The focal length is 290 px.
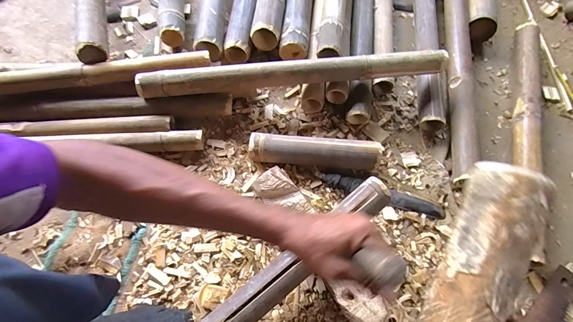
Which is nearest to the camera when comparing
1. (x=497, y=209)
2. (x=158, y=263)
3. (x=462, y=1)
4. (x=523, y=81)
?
(x=497, y=209)

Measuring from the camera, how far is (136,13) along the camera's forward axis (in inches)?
31.03

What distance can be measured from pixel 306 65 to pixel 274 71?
0.221 feet

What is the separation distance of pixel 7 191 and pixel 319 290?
0.46 m

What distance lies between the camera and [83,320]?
12.16 inches

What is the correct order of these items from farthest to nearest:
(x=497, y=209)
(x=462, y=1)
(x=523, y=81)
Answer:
(x=462, y=1) > (x=523, y=81) > (x=497, y=209)

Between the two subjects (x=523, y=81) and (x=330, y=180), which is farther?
(x=523, y=81)

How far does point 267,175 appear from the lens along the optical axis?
0.55 meters

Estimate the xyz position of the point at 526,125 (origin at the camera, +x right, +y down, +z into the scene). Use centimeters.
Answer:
(53.3, -7.8, 64.4)

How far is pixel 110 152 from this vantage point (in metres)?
0.30

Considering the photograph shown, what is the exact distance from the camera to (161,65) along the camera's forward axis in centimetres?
59.9

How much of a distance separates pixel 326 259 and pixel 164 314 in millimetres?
328

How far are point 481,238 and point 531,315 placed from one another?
1.429ft

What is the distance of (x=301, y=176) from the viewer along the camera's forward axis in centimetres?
60.6

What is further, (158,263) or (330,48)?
(330,48)

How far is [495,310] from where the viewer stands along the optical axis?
0.23 m

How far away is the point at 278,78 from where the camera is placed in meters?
0.61

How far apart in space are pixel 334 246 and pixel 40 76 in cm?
65.3

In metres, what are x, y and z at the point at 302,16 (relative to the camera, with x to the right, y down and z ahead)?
(0.038, -0.351, 0.705)

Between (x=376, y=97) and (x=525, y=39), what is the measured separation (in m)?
0.44

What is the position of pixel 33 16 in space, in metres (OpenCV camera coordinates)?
(-0.666, -0.380, 0.762)

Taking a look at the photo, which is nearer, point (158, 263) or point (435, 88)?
point (158, 263)

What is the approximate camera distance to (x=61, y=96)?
0.63 meters
